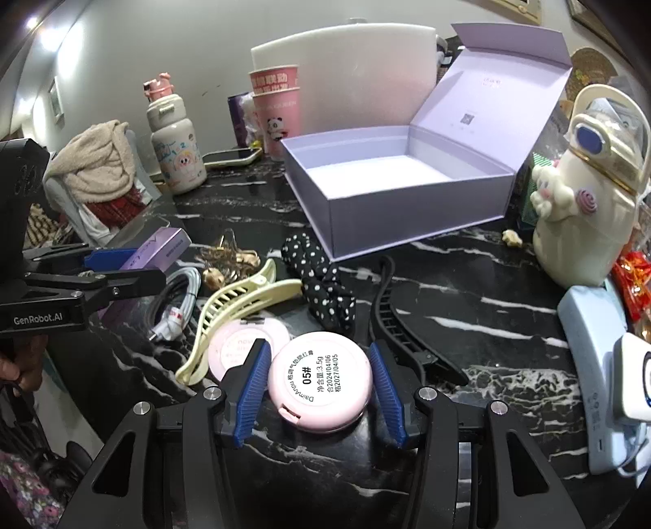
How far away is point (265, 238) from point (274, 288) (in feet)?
0.302

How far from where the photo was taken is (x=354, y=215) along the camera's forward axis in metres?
0.184

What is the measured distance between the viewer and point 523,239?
207 mm

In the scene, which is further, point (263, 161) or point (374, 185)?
point (263, 161)

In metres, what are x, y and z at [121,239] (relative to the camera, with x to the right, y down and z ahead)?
(-0.313, -0.061, 0.299)

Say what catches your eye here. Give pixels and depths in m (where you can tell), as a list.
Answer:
- cable [179, 301]
- black clip [403, 338]: 0.132 m
- kettle [590, 204]
- polka-dot scrunchie [322, 285]: 0.161 m

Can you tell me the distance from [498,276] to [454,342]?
0.086 meters

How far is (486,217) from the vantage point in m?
0.232

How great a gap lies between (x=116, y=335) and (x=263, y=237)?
180mm

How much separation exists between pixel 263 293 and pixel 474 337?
0.489ft

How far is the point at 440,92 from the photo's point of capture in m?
0.296

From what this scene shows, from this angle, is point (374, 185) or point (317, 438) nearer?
point (317, 438)

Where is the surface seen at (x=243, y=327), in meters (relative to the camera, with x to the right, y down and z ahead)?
(-0.051, 0.033, 0.157)

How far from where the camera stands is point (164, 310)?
0.189 m

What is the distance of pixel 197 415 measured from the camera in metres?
0.063

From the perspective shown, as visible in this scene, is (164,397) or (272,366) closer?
(272,366)

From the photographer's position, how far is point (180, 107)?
290 mm

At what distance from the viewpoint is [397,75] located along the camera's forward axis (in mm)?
301
